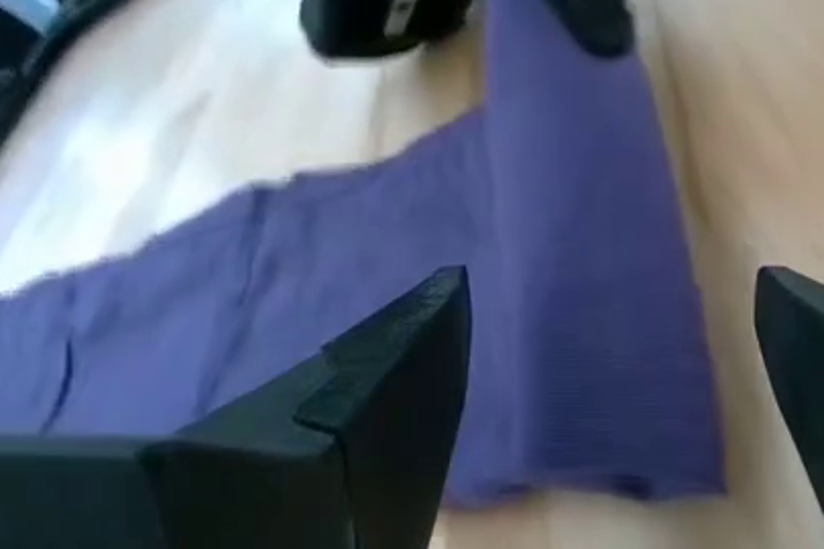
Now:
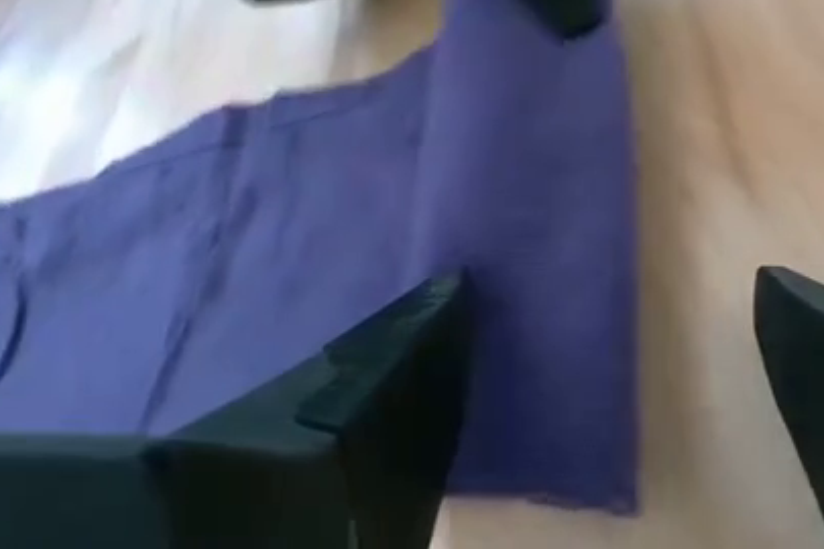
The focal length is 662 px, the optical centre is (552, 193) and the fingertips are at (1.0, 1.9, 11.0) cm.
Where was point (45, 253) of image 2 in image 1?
[93, 316]
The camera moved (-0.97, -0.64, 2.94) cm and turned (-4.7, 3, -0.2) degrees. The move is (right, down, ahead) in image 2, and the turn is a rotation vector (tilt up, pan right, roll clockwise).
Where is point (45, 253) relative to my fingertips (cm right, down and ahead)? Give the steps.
In image 1: (93, 316)
Lens distortion: small
Without the rotation = (93, 316) rotated by (4.7, -3, 0.2) degrees = (45, 262)
Shift in y = 262 - 253 = 9 px, too small to triangulate
Depth by eye: about 25.9 cm
Right of the camera: about -20.1 cm
Down from the camera: about 2.4 cm
Offset = (right, down, depth) - fingertips = (-20.1, 2.4, 25.9) - (1.0, 1.9, 11.0) = (-21.1, 0.5, 14.9) cm
Between the fingers? no
